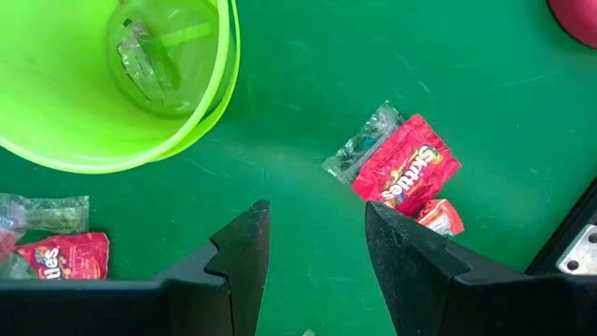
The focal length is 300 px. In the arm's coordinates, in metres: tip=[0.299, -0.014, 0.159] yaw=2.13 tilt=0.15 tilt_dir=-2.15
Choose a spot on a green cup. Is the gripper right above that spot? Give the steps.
Green cup: pixel (148, 51)
Going straight down, the gripper lands at: (320, 145)
Error right in the picture ≈ -0.136 m
Error up in the picture ≈ 0.077 m
Picture right, in the arm's axes = (cos(yaw), sin(yaw)) = (cos(2.13), sin(2.13)) = (-0.531, 0.848)
Picture up, in the arm's axes = (-sin(yaw), cos(yaw)) = (-0.848, -0.531)
Move = error right × picture right + error up × picture up = -0.136 × (-0.531, 0.848) + 0.077 × (-0.848, -0.531) = (0.007, -0.156) m
Target = tip + move = (0.299, -0.014) + (0.007, -0.156) = (0.306, -0.170) m
Distance to move = √(0.007² + (-0.156)²) = 0.156 m
Lined up (within 0.02 m)? 0.156 ≥ 0.02, so no
